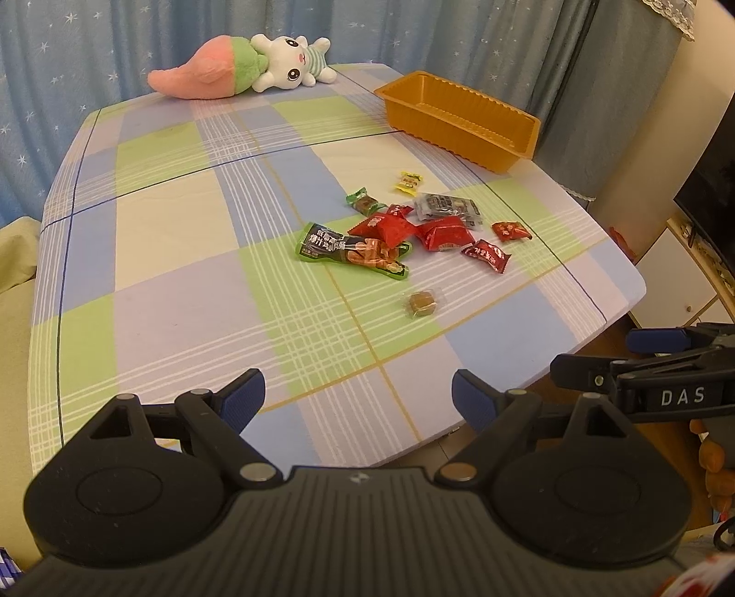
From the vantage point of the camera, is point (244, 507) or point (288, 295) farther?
point (288, 295)

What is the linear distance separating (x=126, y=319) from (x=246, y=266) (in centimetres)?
13.6

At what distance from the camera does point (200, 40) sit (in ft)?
2.055

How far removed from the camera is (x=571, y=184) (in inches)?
50.01

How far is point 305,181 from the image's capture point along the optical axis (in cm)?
42.9

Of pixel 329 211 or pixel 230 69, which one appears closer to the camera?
pixel 329 211

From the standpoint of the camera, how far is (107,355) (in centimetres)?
25.3

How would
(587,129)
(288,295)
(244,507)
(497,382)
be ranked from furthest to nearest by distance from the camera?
(587,129) > (288,295) > (497,382) > (244,507)

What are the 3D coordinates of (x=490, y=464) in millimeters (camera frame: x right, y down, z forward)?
(28, 36, 62)

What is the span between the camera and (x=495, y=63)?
3.577 feet

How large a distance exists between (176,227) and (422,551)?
0.403 meters

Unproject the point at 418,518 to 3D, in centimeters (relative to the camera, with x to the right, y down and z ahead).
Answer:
(1.0, 3.8, 4.8)

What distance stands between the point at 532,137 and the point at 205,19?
81.0cm

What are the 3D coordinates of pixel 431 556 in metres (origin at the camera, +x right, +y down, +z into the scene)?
(0.011, 0.040, 0.040)

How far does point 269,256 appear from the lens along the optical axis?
34.6cm

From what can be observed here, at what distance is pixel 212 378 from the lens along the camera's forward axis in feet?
0.854

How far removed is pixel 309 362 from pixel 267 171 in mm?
283

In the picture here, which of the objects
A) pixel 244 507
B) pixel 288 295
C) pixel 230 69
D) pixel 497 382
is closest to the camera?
pixel 244 507

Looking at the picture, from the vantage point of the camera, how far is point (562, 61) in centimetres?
99.0

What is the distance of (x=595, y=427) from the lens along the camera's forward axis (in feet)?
0.244

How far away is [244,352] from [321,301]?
8.6cm

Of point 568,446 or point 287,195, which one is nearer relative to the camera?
point 568,446

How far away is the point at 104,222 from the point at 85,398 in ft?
0.776
